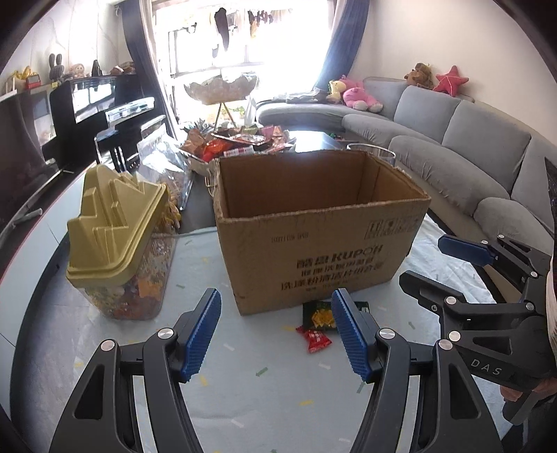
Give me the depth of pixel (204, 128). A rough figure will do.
29 inches
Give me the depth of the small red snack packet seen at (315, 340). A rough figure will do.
9 inches
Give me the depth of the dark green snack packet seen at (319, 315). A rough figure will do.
9 inches
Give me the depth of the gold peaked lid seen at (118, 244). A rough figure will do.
8 inches
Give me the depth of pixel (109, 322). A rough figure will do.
9 inches
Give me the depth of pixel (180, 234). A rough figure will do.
15 inches
